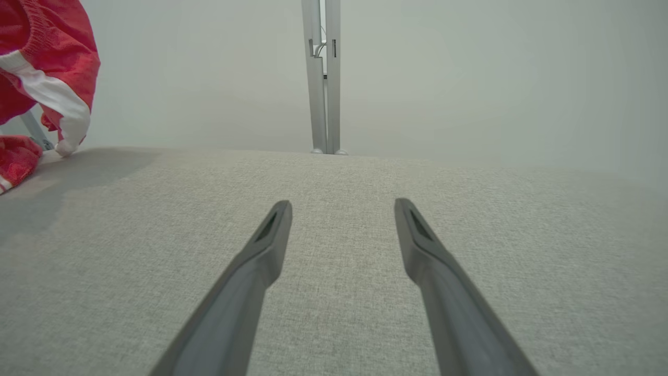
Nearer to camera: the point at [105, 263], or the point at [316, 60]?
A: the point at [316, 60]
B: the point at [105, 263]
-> B
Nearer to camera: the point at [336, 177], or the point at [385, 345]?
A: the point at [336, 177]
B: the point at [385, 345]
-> B
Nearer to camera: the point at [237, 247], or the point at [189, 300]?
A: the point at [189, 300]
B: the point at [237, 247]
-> A
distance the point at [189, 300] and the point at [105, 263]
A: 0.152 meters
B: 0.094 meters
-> B
